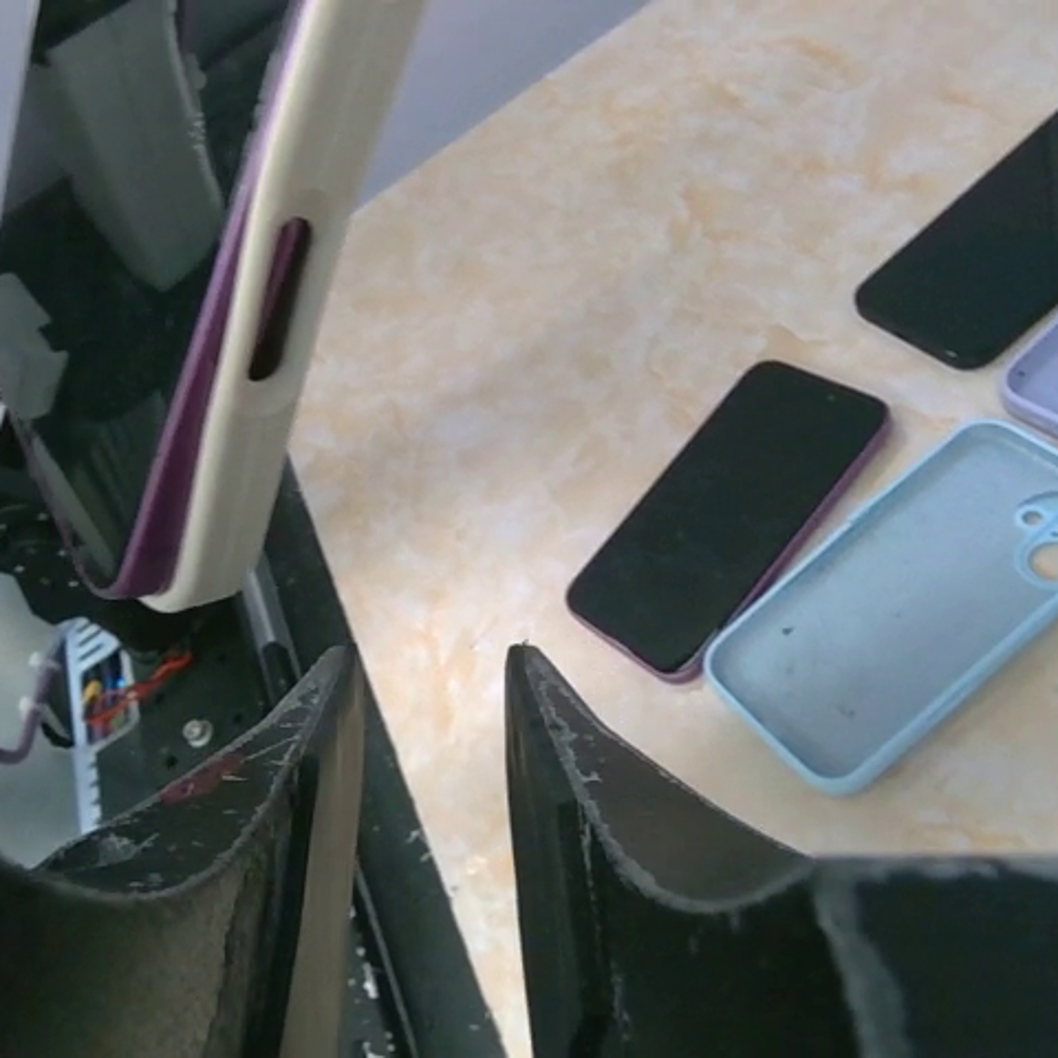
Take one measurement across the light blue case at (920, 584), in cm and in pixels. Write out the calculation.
Real size ≈ 7.9 cm
Endpoints: (858, 514), (996, 671)
Apparent size = √((996 − 858)² + (671 − 514)²) = 209 px
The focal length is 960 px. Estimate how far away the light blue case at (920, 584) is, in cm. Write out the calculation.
Distance = focal length × real size / apparent size = 960 × 7.9 / 209 = 36.3 cm
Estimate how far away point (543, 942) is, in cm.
9.1
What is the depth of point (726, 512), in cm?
39.7
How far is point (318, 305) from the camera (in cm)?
10.5
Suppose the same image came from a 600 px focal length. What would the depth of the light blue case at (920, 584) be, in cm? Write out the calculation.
Distance = focal length × real size / apparent size = 600 × 7.9 / 209 = 22.7 cm
